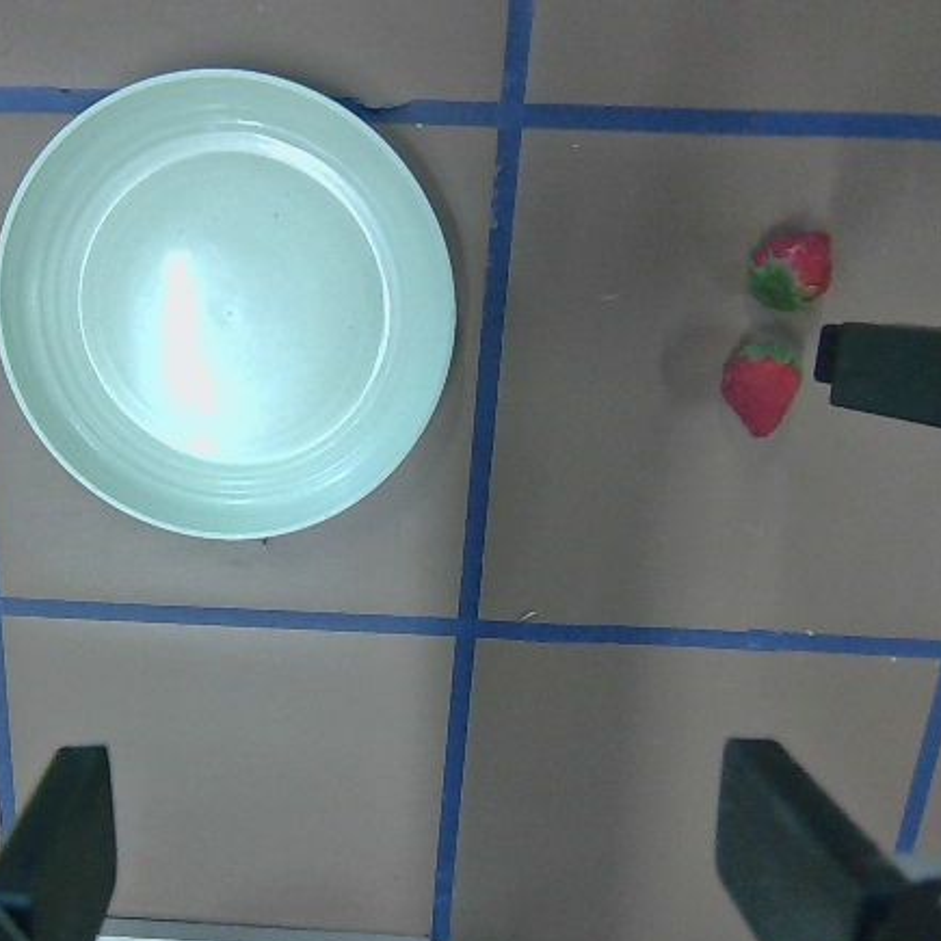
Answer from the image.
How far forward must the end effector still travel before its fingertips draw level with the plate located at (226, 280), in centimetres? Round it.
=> 30
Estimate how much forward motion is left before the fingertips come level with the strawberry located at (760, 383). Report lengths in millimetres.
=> 292
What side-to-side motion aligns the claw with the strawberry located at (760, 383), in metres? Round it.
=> right: 0.16
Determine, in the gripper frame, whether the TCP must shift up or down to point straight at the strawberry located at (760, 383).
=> up
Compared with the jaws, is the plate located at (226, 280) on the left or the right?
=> left
